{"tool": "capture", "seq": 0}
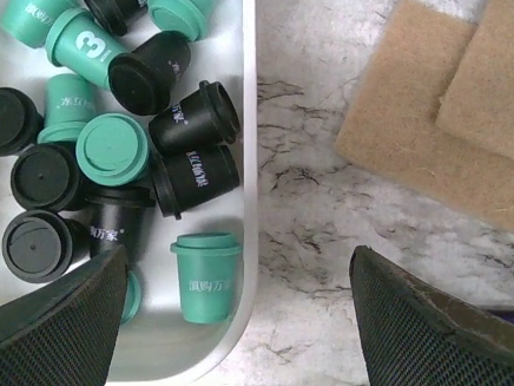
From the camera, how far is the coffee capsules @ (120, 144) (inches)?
Somewhere near 9.0 inches.

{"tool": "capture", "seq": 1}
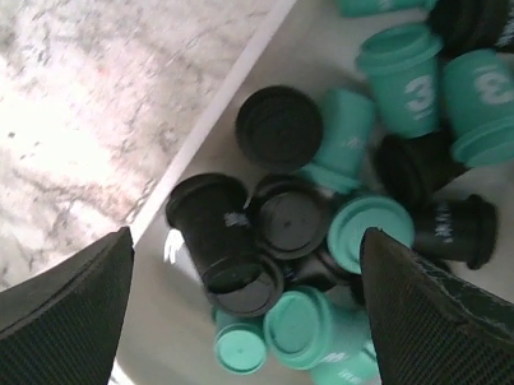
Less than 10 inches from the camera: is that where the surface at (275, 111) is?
Yes.

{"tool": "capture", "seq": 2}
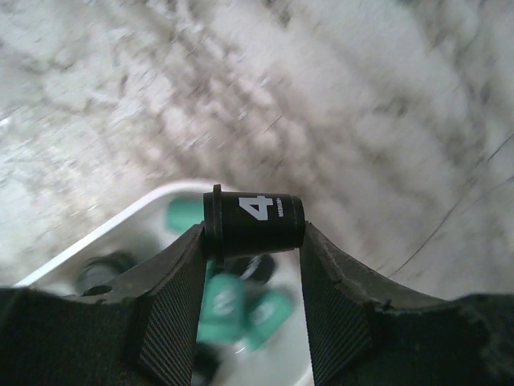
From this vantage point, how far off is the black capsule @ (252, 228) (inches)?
Close to 5.6 inches.

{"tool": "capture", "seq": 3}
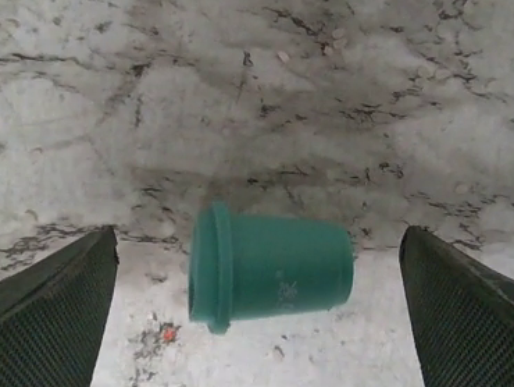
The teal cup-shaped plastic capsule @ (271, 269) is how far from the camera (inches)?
Approximately 5.6 inches.

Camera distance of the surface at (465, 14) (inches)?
Estimated at 6.5 inches.

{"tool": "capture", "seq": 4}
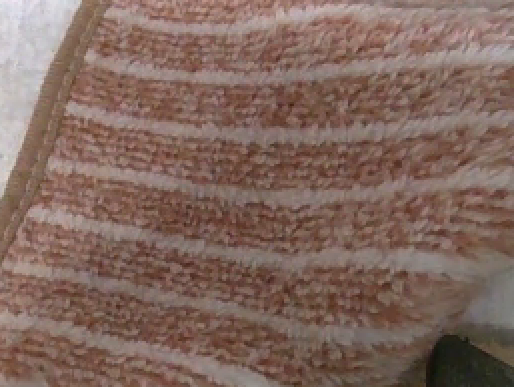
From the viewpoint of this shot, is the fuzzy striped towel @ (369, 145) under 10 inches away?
Yes.

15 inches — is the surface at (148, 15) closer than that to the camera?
Yes.

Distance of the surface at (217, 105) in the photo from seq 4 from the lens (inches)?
Approximately 6.4 inches.

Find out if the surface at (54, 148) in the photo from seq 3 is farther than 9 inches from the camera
No.

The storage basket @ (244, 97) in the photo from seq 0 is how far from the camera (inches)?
Looks like 8.0 inches.

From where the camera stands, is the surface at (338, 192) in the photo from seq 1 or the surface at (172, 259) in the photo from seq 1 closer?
The surface at (338, 192) in the photo from seq 1 is in front.

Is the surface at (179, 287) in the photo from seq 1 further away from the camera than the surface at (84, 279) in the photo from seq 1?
Yes.

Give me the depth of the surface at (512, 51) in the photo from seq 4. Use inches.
I'd estimate 5.6 inches.

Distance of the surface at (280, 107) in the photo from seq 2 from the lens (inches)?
Looks like 10.2 inches.

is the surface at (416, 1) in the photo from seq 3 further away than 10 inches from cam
No.

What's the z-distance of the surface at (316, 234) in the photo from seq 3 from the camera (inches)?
5.9 inches, roughly.

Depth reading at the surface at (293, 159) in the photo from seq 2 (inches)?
The surface at (293, 159) in the photo from seq 2 sits about 10.3 inches away.

